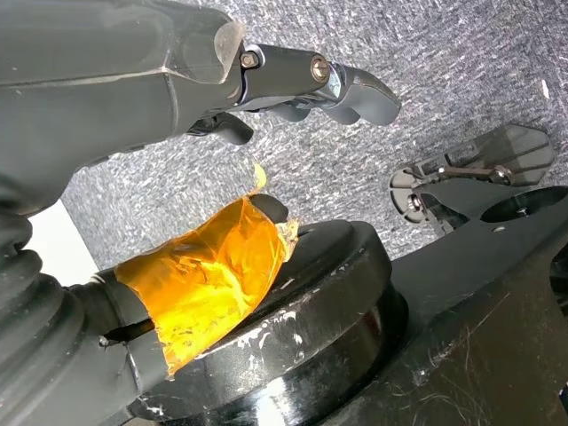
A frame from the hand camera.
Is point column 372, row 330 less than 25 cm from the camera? Yes.
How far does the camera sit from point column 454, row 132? Roughly 61.4 cm.
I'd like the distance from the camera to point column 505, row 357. Roughly 14.0 cm.
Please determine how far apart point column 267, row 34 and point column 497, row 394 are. Roughly 75.5 cm.
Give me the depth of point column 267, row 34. Roughly 75.4 cm.
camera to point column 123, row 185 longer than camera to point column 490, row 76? Yes.
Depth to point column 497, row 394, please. Roughly 13.5 cm.
